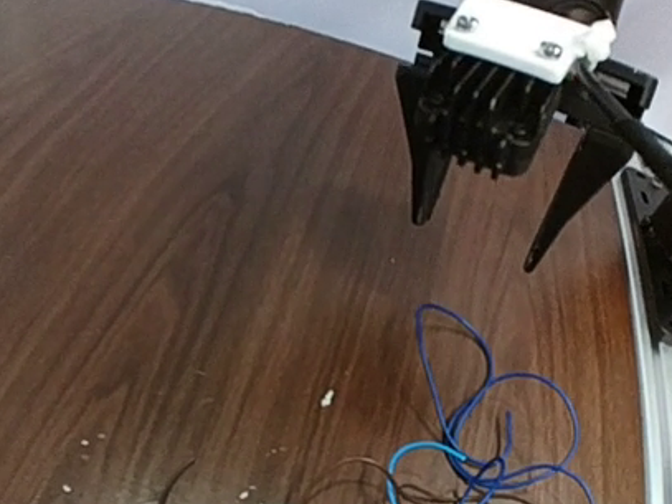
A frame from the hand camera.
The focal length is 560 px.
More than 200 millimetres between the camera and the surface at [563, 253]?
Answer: Yes.
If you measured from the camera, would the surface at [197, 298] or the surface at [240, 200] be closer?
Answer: The surface at [197, 298].
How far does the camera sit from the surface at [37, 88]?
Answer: 372 millimetres.
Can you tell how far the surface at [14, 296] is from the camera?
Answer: 251 millimetres.
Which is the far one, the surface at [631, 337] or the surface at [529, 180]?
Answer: The surface at [529, 180].
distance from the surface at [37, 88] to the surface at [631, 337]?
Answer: 460 millimetres.
